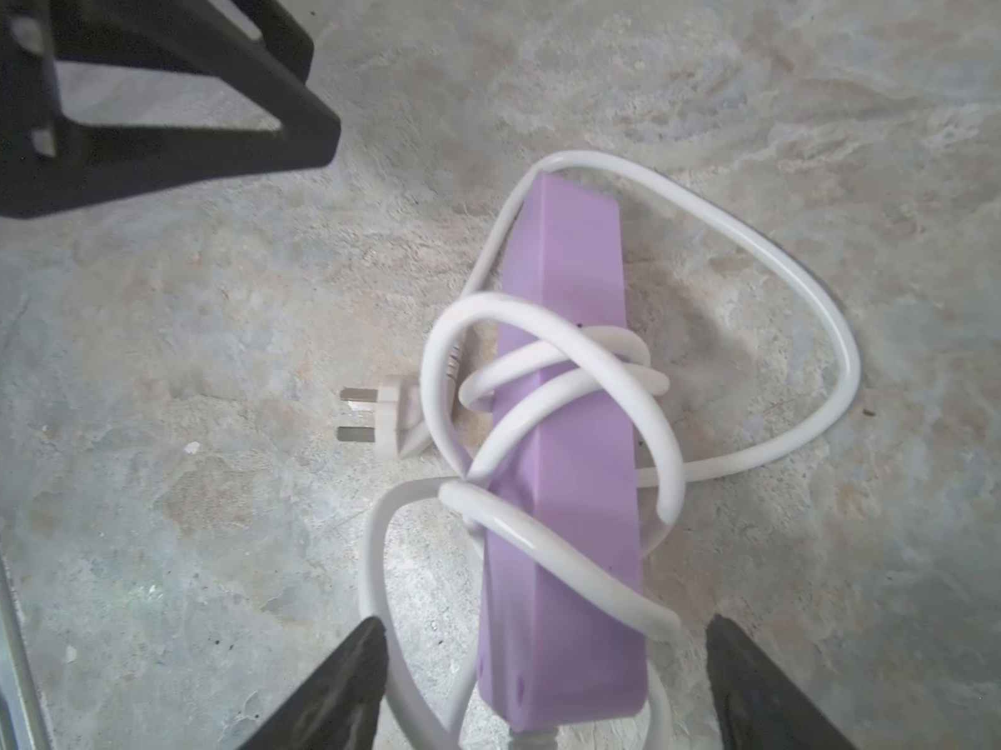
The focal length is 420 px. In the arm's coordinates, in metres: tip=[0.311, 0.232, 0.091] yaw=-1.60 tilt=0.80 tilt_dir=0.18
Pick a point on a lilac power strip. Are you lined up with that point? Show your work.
Lilac power strip: at (560, 667)
Spot straight below the gripper: (557, 629)
Offset right in the image ≈ 0.000 m
Offset up in the image ≈ -0.008 m
Image right, in the arm's axes = (cos(yaw), sin(yaw)) = (cos(-1.60), sin(-1.60)) = (-0.029, -1.000)
Image up, in the arm's axes = (-sin(yaw), cos(yaw)) = (1.000, -0.029)
Move = offset right * image right + offset up * image up = 0.000 * (-0.029, -1.000) + (-0.008) * (1.000, -0.029) = (-0.008, 0.000) m
Target = tip + move = (0.311, 0.232) + (-0.008, 0.000) = (0.303, 0.232) m
Distance to move = sqrt((-0.008)^2 + 0.000^2) = 0.008 m
Lined up (within 0.02 m)? 0.008 < 0.02, so yes
